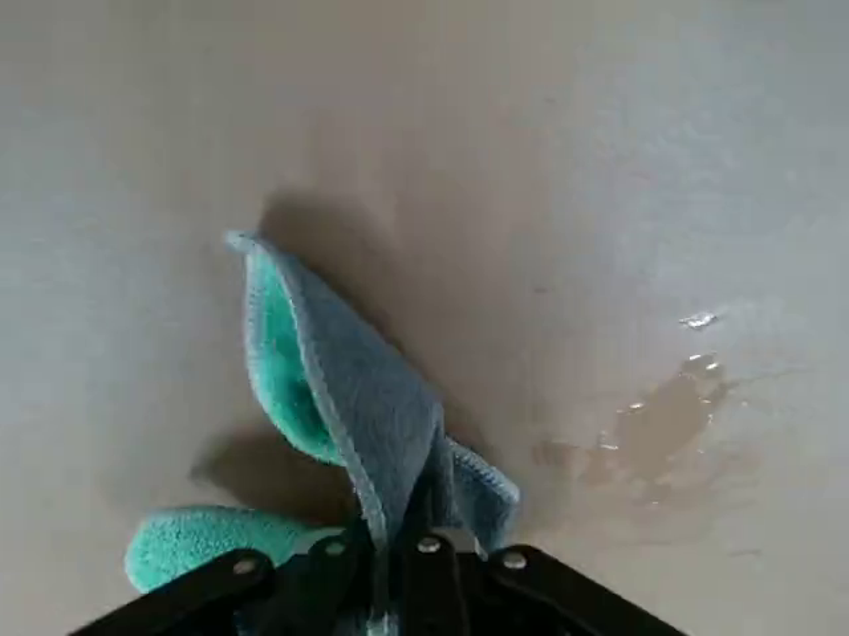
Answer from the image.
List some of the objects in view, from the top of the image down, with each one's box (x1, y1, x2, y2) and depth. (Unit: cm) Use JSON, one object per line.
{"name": "water spill", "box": [679, 311, 719, 331], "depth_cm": 16.9}
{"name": "water spill", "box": [580, 354, 735, 505], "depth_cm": 19.0}

